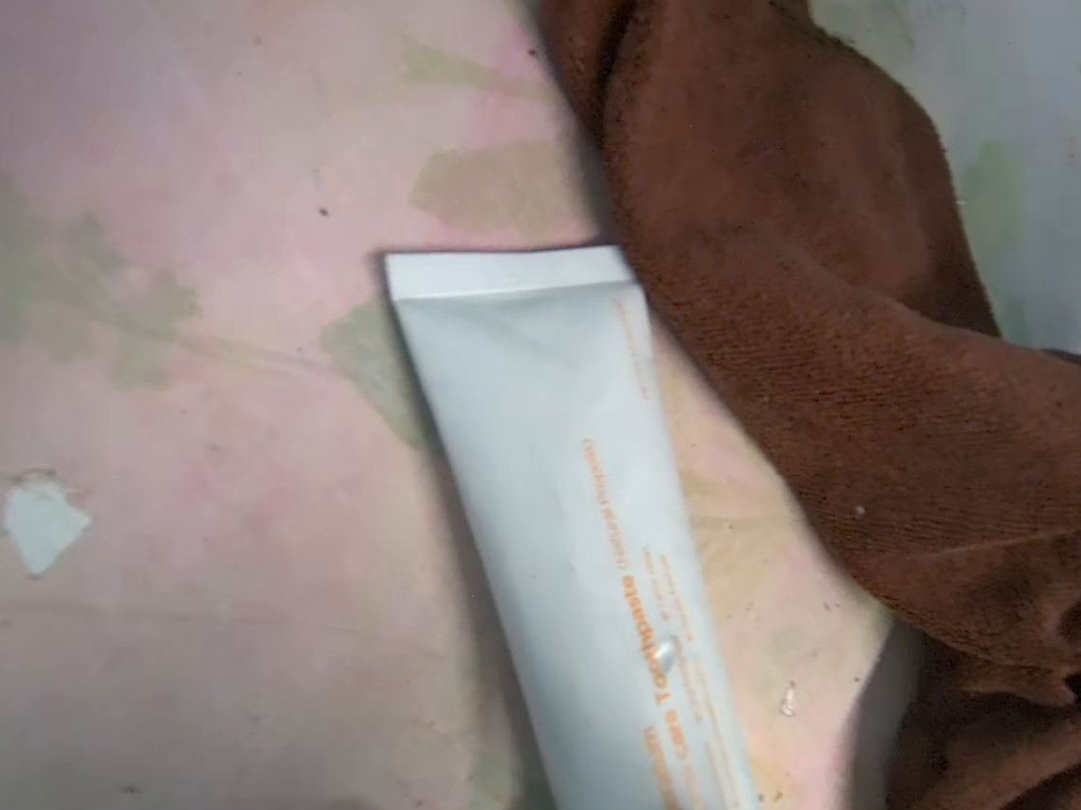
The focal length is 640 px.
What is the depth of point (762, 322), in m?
0.127
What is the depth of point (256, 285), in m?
0.101
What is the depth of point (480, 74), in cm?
12.0
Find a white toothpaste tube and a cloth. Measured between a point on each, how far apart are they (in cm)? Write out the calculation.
White toothpaste tube: at (526, 331), depth ≈ 11.3 cm
Cloth: at (971, 458), depth ≈ 12.7 cm
Gap across the image ≈ 8.9 cm
Depth gap = 12.7 − 11.3 = 1.4 cm
Distance = √(gap across the image² + depth gap²) = √(8.9² + 1.4²) = 9.0 cm
